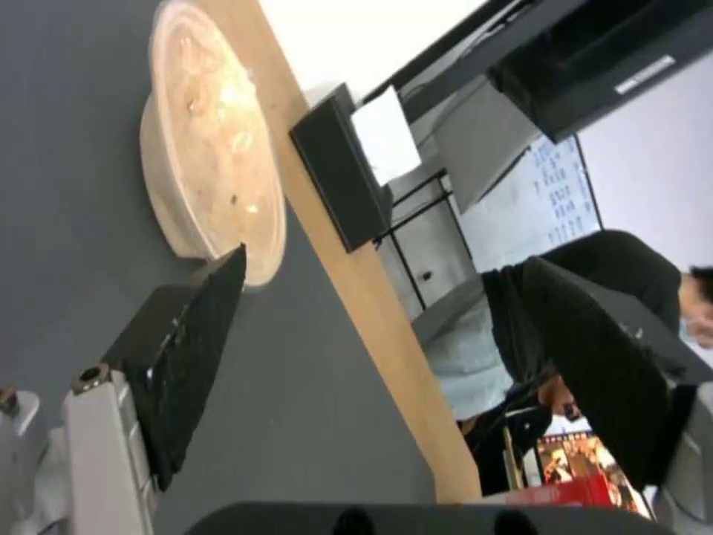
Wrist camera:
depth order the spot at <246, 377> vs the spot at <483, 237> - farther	the spot at <483, 237>
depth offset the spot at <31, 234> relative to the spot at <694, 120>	-223 centimetres
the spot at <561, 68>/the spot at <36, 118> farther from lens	the spot at <561, 68>
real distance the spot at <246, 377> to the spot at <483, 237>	276 centimetres
